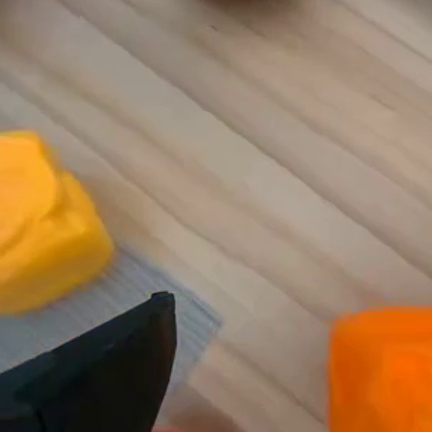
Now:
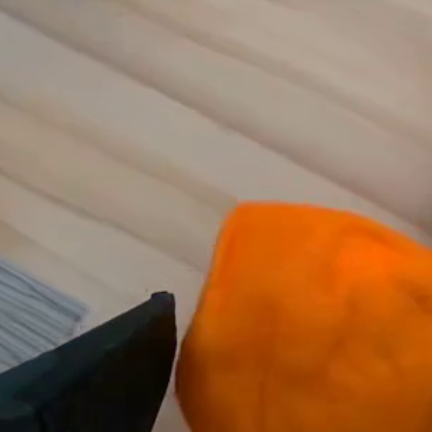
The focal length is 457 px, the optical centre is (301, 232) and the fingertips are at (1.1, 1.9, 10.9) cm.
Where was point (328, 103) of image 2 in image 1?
[404, 192]
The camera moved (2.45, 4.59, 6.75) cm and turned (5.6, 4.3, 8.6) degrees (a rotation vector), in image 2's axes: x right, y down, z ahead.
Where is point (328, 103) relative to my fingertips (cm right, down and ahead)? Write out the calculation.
Same point in image 1: (404, 192)
Lens distortion: small
With the camera's turn undone = (404, 192) rotated by (-5.6, -4.3, -8.6) degrees = (365, 225)
Shift in y = 225 − 103 = 122 px
Pixels from centre = 225 − 232 = -7 px
Depth = (focal length × move down − pixels from centre × move ahead) / shift = (457 × 4.59 − (-7) × 6.75) / 122 = (2097.63 − (-47.25)) / 122 = 2144.88 / 122 = 17.6 cm
Right of the camera = (x − centre x) × depth / focal length = (328 − 301) × 17.6 / 457 = 1.0 cm
Down from the camera = (y − centre y) × depth / focal length = (103 − 232) × 17.6 / 457 = -5.0 cm
From the fingertips = (right, down, depth) − fingertips = (1.0, -5.0, 17.6) − (1.1, 1.9, 10.9) = (-0.1, -6.9, 6.7) cm
Would the fingertips close on that exact spot? no
